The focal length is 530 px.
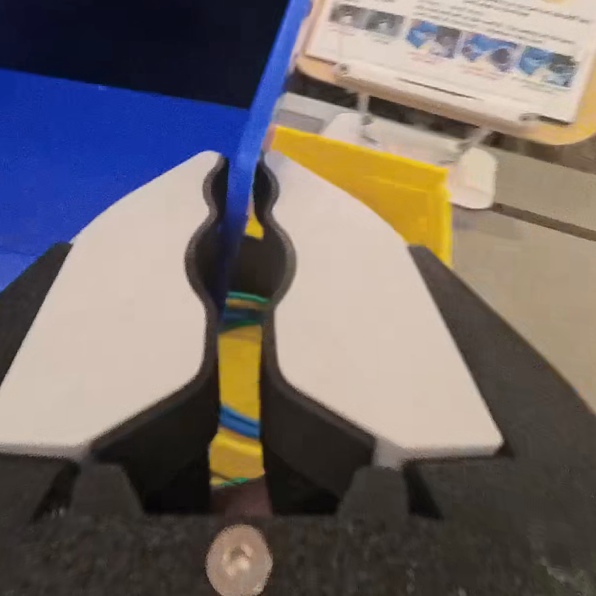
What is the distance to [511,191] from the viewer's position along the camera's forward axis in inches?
27.06

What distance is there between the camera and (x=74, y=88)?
238 mm

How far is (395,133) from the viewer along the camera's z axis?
73.9 cm

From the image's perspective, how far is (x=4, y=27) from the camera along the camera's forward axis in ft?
0.72

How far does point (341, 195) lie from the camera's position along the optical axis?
0.11 m

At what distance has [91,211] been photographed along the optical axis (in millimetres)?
206

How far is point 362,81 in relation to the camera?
54.7 cm

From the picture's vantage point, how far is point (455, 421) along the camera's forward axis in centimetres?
7.2

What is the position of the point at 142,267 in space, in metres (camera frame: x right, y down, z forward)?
(-0.026, -0.006, 0.088)

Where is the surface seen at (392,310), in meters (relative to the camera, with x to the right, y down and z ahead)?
(0.014, 0.001, 0.085)

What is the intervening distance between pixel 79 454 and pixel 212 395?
19mm

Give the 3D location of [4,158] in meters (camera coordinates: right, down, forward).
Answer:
(-0.130, -0.062, 0.215)

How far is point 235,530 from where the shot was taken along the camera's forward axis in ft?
0.19

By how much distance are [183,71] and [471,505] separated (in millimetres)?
221
